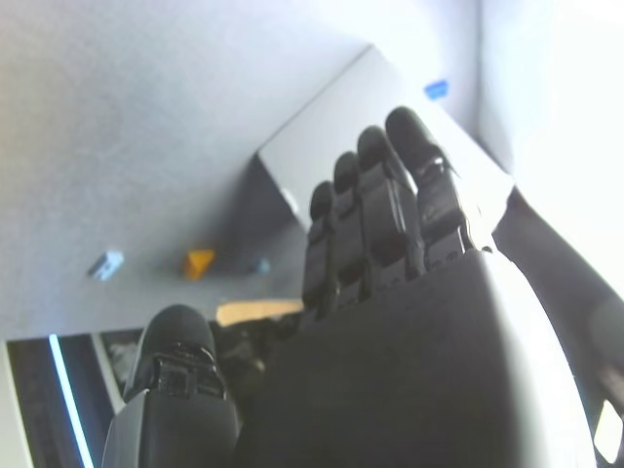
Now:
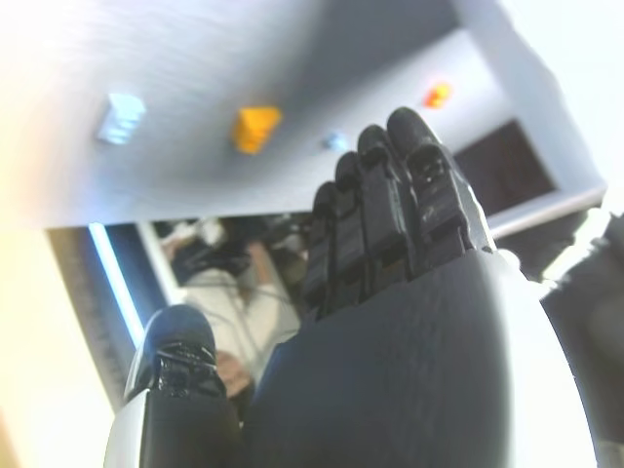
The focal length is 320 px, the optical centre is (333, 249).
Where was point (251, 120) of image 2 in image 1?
[194, 259]
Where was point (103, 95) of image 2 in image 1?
[101, 253]
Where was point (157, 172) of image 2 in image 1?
[124, 295]
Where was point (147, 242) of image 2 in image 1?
[98, 353]
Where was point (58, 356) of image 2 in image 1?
[0, 463]
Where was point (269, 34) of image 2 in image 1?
[206, 218]
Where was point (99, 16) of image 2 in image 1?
[110, 220]
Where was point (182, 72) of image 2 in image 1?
[151, 239]
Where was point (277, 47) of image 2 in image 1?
[211, 223]
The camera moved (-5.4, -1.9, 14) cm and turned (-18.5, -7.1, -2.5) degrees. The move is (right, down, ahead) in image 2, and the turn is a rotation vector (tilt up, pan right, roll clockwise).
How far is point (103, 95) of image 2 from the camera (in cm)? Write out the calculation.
In image 1: (101, 253)
Lens distortion: small
Without the rotation = (101, 253) rotated by (18.5, 7.1, 2.5) degrees = (149, 141)
Parallax in x = 149 − 103 = 46 px
Pixels from centre = 149 − 333 = -184 px
Depth = (focal length × move right − pixels from centre × move ahead) ÷ parallax = (320 × (-5.4) − (-184) × 14) ÷ 46 = (-1728 − (-2576)) ÷ 46 = 848 ÷ 46 = 18.4 cm
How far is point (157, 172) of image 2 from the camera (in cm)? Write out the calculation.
In image 1: (124, 295)
Lens distortion: small
Without the rotation = (124, 295) rotated by (18.5, 7.1, 2.5) degrees = (175, 183)
Parallax in x = 175 − 157 = 18 px
Pixels from centre = 175 − 333 = -158 px
Depth = (focal length × move right − pixels from centre × move ahead) ÷ parallax = (320 × (-5.4) − (-158) × 14) ÷ 18 = (-1728 − (-2212)) ÷ 18 = 484 ÷ 18 = 26.9 cm
